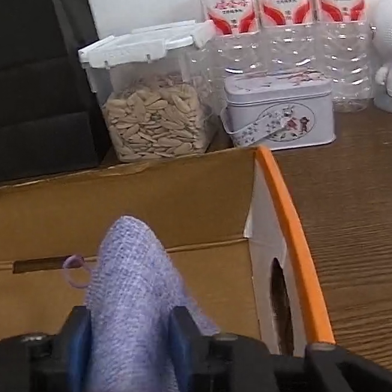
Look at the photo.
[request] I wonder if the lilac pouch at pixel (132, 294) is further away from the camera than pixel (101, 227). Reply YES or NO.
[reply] NO
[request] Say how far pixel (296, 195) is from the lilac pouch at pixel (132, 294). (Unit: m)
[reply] About 0.253 m
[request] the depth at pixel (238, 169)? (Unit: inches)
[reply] About 11.1 in
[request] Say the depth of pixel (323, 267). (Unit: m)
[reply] About 0.277 m
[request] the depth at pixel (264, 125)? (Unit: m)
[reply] About 0.426 m
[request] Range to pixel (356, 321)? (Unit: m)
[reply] About 0.231 m
